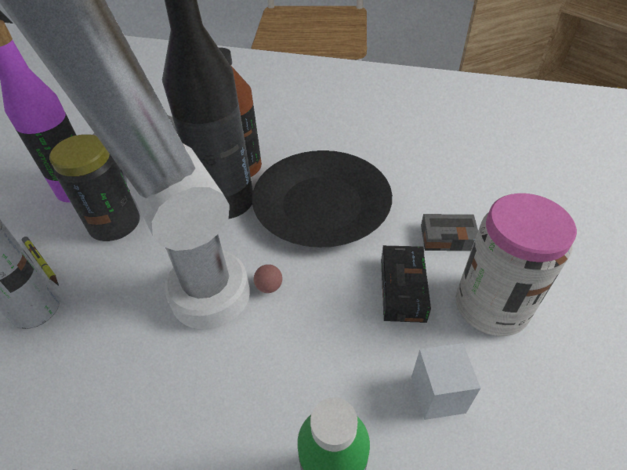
Distance (the jar at (514,262), the bottle at (333,438))	22 cm.
viewer distance to the plate at (322,198)	63 cm.
farthest of the bottle at (333,438) and the jar at (514,262)	The jar.
distance from the spot at (534,139) to the plate at (322,198)	35 cm.
the spot at (538,76) distance from lens	180 cm.
the spot at (60,135) range from camera	57 cm.
distant one of the spot at (127,197), the spot at (140,437)	The spot at (127,197).
the spot at (100,230) to the spot at (37,159) straight line	13 cm.
